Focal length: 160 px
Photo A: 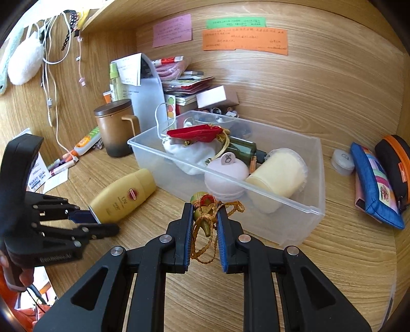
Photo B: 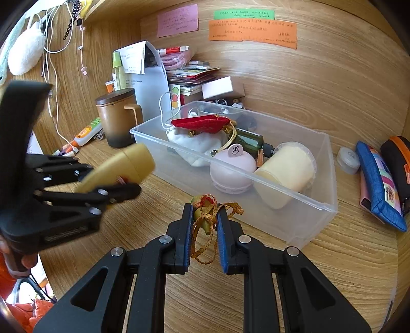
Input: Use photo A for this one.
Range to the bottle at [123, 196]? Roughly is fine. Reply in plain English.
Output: Around 184 mm.
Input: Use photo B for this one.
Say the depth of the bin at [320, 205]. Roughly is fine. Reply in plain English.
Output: Maybe 95 mm.
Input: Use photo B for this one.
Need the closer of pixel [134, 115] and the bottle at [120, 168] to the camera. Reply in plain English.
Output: The bottle at [120, 168] sits closer.
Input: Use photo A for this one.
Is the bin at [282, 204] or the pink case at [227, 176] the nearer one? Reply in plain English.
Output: That would be the bin.
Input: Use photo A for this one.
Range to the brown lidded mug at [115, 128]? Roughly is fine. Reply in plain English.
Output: Somewhere near 277 mm.
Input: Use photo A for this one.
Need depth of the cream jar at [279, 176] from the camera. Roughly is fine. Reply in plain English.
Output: Roughly 165 mm from the viewpoint.
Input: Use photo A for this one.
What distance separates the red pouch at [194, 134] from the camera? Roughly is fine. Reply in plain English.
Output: Its depth is about 231 mm.
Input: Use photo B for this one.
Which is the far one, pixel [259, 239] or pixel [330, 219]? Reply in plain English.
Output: Pixel [259, 239].
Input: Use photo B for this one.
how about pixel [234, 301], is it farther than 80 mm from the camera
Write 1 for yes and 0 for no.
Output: 1
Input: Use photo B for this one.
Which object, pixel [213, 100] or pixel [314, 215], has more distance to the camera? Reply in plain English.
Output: It's pixel [213, 100].
